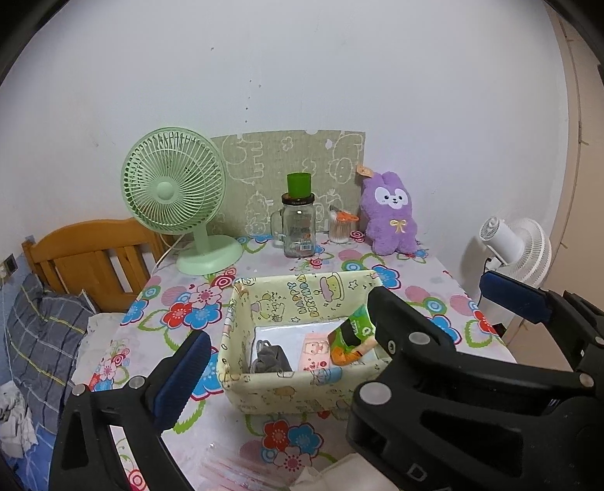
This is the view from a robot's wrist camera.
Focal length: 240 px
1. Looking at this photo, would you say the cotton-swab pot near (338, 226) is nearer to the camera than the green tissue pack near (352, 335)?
No
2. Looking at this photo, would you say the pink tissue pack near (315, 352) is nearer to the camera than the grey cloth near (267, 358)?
No
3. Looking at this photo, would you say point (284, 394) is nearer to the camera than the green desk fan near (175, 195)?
Yes
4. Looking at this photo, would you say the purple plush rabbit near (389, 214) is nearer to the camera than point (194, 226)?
No
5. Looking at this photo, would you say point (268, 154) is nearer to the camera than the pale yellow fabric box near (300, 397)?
No
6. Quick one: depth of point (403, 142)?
Around 57.8 centimeters.
